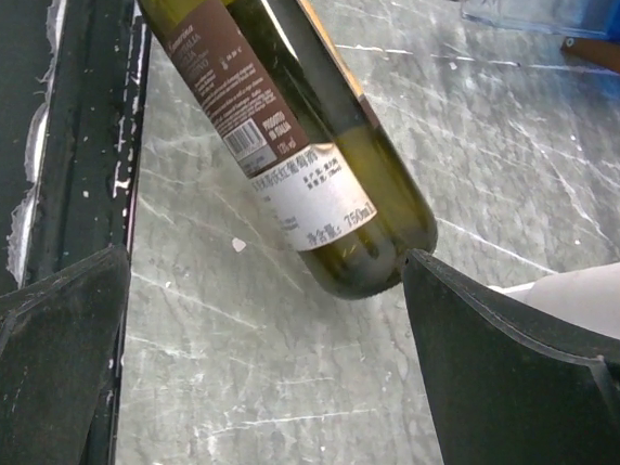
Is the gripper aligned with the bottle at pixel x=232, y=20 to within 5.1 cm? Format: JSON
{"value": true}
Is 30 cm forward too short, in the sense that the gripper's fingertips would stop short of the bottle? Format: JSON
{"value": false}
